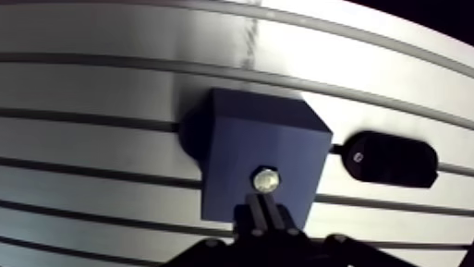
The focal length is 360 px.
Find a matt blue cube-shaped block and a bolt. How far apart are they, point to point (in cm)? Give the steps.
Matt blue cube-shaped block: at (270, 134), depth ~ 20.9 cm
Bolt: at (265, 180), depth ~ 22.2 cm
Offset across the image ~ 2.8 cm
Depth offset = 22.2 - 20.9 = 1.3 cm
Straight-line distance = sqrt(offset across the image**2 + depth offset**2) = sqrt(2.8**2 + 1.3**2) = 3.1 cm
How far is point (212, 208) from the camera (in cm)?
23.5
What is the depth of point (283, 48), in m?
0.25
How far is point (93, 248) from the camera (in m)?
0.35
